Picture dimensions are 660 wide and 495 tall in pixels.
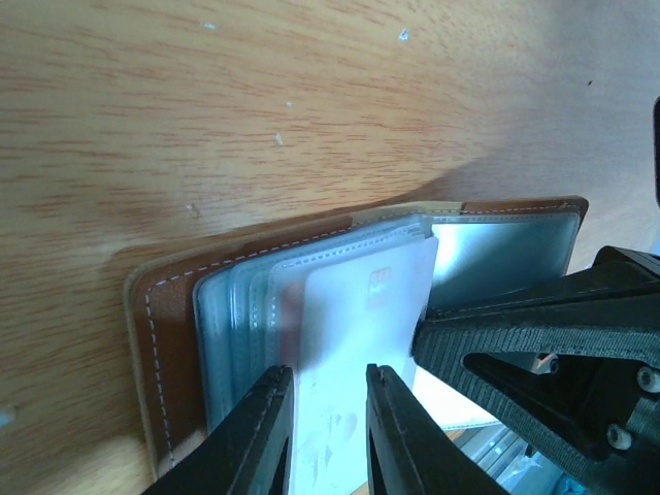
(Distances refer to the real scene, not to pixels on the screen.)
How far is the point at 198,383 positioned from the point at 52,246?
4.1 centimetres

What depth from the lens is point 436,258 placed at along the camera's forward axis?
13.1cm

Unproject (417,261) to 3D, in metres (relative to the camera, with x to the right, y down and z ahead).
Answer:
(0.027, 0.005, 0.121)

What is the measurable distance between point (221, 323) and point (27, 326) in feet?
0.107

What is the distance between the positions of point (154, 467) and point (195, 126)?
2.95 inches

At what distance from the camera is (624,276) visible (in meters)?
0.130

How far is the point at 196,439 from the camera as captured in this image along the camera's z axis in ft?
0.305

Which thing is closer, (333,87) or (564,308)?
(333,87)

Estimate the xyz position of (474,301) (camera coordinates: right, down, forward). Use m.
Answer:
(0.052, 0.020, 0.141)

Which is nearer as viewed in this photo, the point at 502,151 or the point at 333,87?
the point at 333,87

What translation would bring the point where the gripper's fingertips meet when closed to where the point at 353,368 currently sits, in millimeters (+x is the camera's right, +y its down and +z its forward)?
(7, 2, 20)

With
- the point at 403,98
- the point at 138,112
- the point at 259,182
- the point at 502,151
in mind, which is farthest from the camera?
the point at 502,151

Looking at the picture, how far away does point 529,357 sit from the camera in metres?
0.143

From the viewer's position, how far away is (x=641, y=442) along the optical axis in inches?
4.56

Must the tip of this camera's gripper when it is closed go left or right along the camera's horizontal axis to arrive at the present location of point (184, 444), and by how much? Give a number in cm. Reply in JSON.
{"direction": "left", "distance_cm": 3.3}

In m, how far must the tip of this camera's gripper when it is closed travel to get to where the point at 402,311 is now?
0.038

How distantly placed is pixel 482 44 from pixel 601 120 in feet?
0.483

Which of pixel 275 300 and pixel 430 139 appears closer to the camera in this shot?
pixel 275 300

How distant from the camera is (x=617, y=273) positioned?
13.3 cm

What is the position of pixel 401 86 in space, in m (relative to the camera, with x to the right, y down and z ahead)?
(0.020, -0.041, 0.105)

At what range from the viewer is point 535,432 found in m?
0.125

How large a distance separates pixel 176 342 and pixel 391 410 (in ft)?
0.144

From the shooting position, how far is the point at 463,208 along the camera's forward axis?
0.130 metres

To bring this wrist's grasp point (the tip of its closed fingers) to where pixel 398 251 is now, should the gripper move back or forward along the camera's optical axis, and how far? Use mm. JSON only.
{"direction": "forward", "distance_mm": 18}

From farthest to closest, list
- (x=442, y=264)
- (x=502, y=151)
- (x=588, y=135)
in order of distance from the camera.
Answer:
(x=588, y=135) → (x=502, y=151) → (x=442, y=264)

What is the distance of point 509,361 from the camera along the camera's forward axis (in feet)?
0.470
